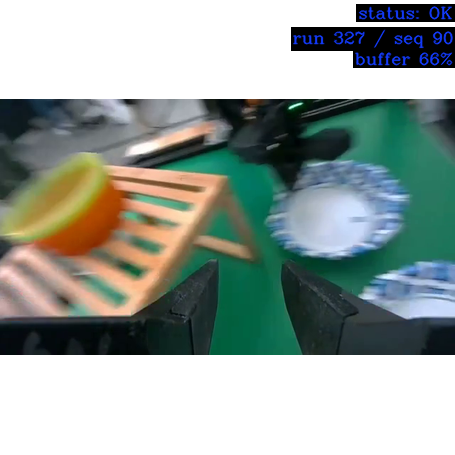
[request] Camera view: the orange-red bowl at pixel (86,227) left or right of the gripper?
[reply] left
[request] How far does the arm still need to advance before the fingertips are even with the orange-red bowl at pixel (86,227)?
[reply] 12.2 centimeters
